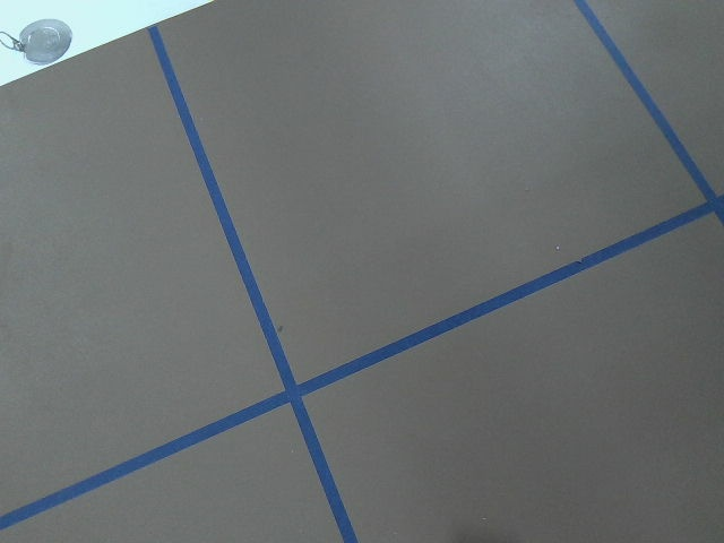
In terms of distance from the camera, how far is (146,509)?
0.419 m

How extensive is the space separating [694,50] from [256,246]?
45.5cm

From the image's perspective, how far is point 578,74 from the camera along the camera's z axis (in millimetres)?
499

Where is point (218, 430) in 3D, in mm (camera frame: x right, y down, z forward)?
(-118, 129, 432)

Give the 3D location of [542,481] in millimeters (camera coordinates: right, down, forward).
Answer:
(141, 163, 411)

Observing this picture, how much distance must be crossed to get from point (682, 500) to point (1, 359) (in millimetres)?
573

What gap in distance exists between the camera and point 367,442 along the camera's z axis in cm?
42.4

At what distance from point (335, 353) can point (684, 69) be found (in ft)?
1.387

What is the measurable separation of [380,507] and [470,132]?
335 millimetres

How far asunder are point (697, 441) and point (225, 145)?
477mm

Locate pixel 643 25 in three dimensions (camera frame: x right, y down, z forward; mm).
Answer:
(274, -242, 509)

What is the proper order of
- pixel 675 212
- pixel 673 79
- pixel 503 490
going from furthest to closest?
1. pixel 673 79
2. pixel 675 212
3. pixel 503 490

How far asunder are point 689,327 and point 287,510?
36.0cm

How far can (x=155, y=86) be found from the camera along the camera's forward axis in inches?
20.38

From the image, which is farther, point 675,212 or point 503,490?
point 675,212

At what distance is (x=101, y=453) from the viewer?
1.417ft

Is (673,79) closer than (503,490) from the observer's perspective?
No

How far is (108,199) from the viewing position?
0.490 metres

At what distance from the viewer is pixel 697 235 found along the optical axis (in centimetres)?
45.4

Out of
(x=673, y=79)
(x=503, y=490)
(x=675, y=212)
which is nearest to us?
(x=503, y=490)

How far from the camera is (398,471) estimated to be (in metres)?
0.418

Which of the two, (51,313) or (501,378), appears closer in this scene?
(501,378)

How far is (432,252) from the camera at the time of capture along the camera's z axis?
46.2 cm
